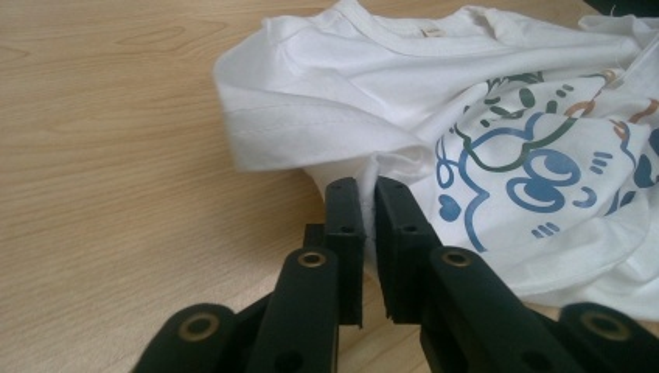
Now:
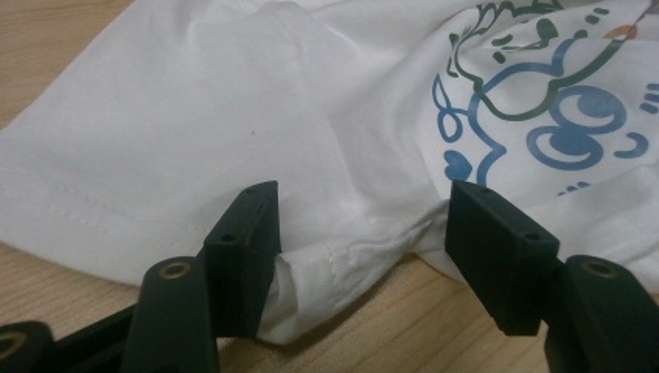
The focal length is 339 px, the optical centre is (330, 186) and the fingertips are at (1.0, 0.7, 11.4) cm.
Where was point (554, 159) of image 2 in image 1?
[527, 202]
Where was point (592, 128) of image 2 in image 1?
[556, 181]
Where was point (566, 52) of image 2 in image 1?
[535, 123]
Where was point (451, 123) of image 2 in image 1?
[445, 172]
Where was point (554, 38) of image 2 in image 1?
[526, 107]
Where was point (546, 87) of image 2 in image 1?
[520, 148]
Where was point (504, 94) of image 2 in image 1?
[488, 150]
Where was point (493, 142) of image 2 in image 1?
[479, 188]
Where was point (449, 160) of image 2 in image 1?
[443, 203]
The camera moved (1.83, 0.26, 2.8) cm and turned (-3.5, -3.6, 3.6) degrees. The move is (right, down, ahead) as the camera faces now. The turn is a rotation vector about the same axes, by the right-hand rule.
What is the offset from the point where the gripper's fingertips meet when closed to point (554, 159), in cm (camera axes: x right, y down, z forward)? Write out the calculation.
Same point in image 1: (527, 202)
Lens distortion: small
Corrected for the turn = (527, 202) rotated by (3.5, 3.6, -3.6) degrees = (557, 168)
Parallax in y = 168 - 159 = 9 px, too small to triangulate
Depth ≈ 11.5 cm
Right of the camera = (x - centre x) × depth / focal length = (554 - 330) × 11.5 / 339 = 7.6 cm
Down from the camera = (y - centre y) × depth / focal length = (159 - 186) × 11.5 / 339 = -0.9 cm
From the fingertips = (right, down, depth) - fingertips = (7.6, -0.9, 11.5) - (1.0, 0.7, 11.4) = (6.6, -1.6, 0.1) cm
If I closed now, would that point be between the fingertips? no
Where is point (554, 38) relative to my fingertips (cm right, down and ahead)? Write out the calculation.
Same point in image 1: (526, 107)
Lens distortion: small
Corrected for the turn = (526, 107) rotated by (3.5, 3.6, -3.6) degrees = (553, 68)
Parallax in y = 68 - 38 = 30 px
Pixels from centre = 68 - 186 = -118 px
Depth = (focal length × move down - pixels from centre × move ahead) / parallax = (339 × 0.26 - (-118) × 2.8) / 30 = (88.14 - (-330.4)) / 30 = 418.54 / 30 = 14.0 cm
Right of the camera ≈ 9.4 cm
Down from the camera ≈ -6.2 cm
From the fingertips = (right, down, depth) - fingertips = (9.4, -6.2, 14.0) - (1.0, 0.7, 11.4) = (8.4, -6.9, 2.6) cm
If I closed now, would that point be between the fingertips? no
